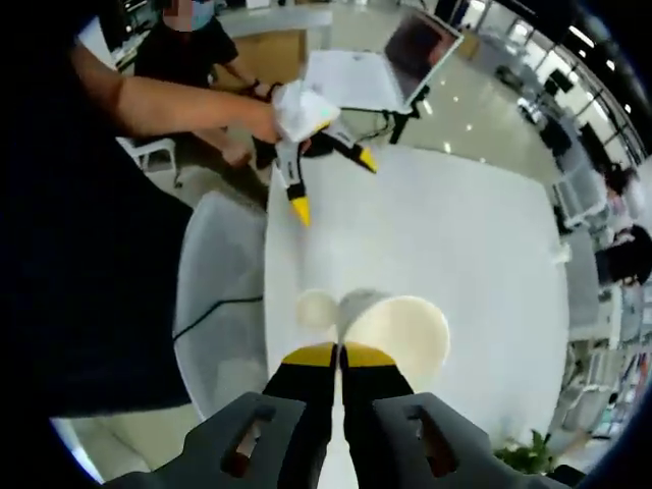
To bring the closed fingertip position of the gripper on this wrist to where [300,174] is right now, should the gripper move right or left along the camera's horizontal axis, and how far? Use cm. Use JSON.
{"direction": "left", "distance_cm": 6.3}

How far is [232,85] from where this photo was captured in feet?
2.748

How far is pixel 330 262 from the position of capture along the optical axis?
458 millimetres

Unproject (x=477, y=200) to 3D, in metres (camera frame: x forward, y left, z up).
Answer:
(0.553, -0.435, 0.149)

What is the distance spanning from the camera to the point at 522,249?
20.89 inches

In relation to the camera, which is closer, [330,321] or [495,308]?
[330,321]

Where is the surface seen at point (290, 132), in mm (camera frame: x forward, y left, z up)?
(244, 58, 147)

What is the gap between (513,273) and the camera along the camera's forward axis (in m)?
0.502

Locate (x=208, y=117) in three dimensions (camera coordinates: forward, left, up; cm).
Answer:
(23.8, 19.2, 19.7)

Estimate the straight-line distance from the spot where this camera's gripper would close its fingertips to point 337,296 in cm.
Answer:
31.5

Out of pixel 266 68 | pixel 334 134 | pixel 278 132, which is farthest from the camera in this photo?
pixel 266 68

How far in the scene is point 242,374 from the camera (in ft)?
1.165

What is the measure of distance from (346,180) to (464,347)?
20.33 inches

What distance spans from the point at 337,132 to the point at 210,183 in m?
1.304

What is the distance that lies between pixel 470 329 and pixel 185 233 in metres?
0.650

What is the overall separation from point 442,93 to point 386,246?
0.987 meters

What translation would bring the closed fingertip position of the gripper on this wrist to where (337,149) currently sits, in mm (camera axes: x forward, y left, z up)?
(205, 9, 220)

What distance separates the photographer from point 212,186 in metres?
1.246

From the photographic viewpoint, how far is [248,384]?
0.355 metres

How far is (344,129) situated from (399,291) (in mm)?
344

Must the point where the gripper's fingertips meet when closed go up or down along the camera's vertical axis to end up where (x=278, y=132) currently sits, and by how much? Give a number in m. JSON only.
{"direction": "up", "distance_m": 0.216}

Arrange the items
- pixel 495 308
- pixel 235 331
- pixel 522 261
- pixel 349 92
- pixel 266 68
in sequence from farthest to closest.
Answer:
1. pixel 266 68
2. pixel 522 261
3. pixel 495 308
4. pixel 349 92
5. pixel 235 331

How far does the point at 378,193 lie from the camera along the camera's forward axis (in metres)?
0.517

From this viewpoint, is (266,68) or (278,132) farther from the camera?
(266,68)

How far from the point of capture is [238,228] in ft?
1.310

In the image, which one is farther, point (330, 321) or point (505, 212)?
point (505, 212)

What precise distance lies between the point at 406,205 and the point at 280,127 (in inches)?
14.61
